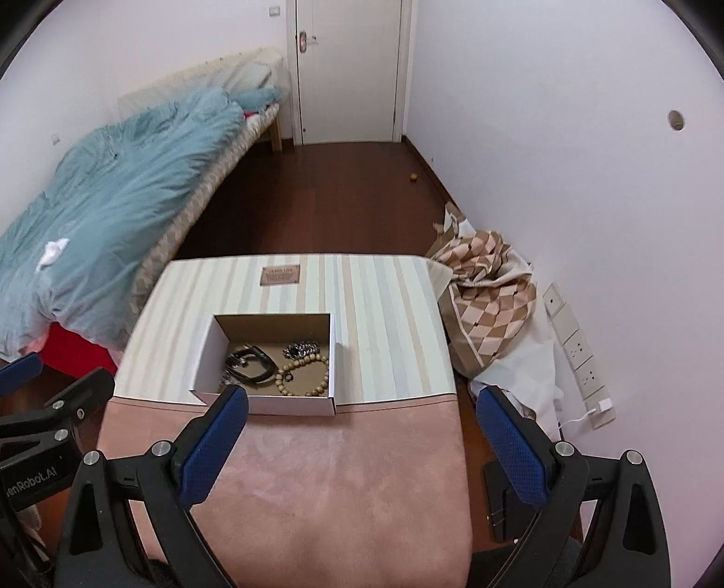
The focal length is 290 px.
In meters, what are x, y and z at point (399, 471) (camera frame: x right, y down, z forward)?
(0.046, 0.218, 0.301)

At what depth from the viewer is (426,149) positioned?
1.764m

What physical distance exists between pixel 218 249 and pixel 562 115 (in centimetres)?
149.4

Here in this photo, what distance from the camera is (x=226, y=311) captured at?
0.460 m

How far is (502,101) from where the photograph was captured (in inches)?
31.80

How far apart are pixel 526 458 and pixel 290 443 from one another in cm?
32.4

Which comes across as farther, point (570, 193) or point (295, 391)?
point (570, 193)

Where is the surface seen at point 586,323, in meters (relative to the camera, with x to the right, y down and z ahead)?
(0.592, 0.069, 0.583)

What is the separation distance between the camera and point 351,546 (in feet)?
0.770

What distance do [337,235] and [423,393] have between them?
1069 mm

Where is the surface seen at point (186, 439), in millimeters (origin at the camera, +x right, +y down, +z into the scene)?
(-55, 45, 68)

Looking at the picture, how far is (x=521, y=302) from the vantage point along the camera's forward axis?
28.48 inches

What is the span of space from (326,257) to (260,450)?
367 millimetres

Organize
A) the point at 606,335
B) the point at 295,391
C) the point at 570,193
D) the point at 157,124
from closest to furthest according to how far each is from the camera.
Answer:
the point at 295,391, the point at 606,335, the point at 570,193, the point at 157,124

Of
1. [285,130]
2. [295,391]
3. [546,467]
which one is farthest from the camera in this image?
[285,130]

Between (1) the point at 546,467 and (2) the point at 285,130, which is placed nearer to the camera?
(1) the point at 546,467

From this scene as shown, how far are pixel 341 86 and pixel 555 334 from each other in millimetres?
2221

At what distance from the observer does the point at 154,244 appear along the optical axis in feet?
1.868

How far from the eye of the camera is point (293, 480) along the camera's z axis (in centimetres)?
28.9

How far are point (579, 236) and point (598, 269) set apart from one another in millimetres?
110

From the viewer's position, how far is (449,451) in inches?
12.54

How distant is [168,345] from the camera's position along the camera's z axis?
40.7 centimetres
